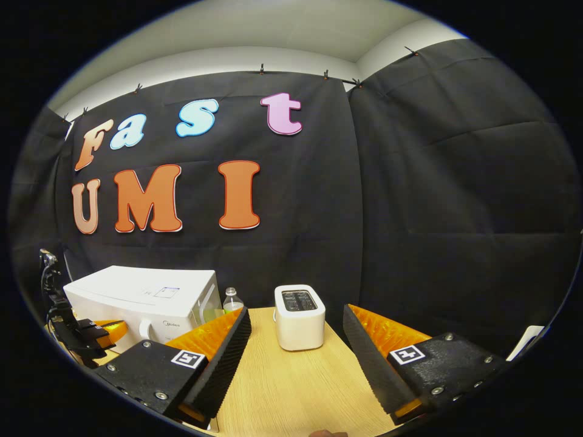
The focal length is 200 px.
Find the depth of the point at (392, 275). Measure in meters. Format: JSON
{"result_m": 0.732}
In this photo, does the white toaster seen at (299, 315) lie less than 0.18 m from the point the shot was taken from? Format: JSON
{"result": false}
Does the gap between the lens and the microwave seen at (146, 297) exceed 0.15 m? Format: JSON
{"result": true}
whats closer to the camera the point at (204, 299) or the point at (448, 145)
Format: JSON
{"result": "point at (204, 299)"}
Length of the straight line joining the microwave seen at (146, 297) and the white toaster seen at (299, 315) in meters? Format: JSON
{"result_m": 0.364}
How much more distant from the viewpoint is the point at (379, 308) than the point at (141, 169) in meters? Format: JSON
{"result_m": 0.122}
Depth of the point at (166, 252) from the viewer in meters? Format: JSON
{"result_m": 0.692}
